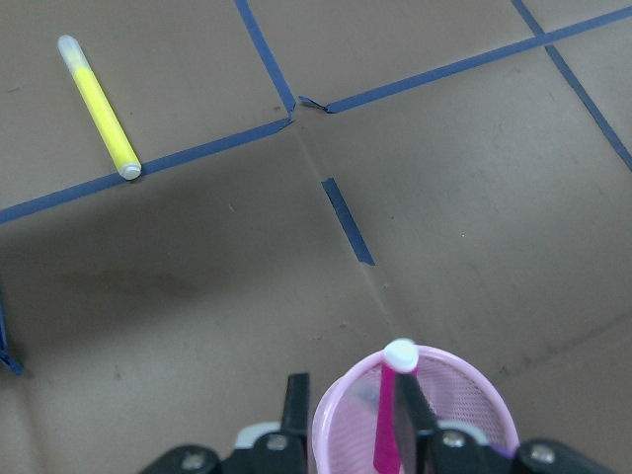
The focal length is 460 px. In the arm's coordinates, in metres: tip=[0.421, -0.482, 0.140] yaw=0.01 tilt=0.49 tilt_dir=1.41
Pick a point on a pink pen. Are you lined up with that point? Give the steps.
Pink pen: pixel (400, 355)
Going straight down, the gripper lands at: (334, 409)
Error right in the image: about 0.025 m
Error up in the image: about 0.020 m
Image right, in the arm's axes = (cos(yaw), sin(yaw)) = (cos(0.01), sin(0.01)) = (1.000, 0.010)
Image up, in the arm's axes = (-sin(yaw), cos(yaw)) = (-0.010, 1.000)
Move = error right * image right + error up * image up = 0.025 * (1.000, 0.010) + 0.020 * (-0.010, 1.000) = (0.025, 0.020) m
Target = tip + move = (0.421, -0.482) + (0.025, 0.020) = (0.446, -0.462) m
Distance to move = sqrt(0.025^2 + 0.020^2) = 0.032 m
Lined up (within 0.02 m)? 0.032 >= 0.02, so no
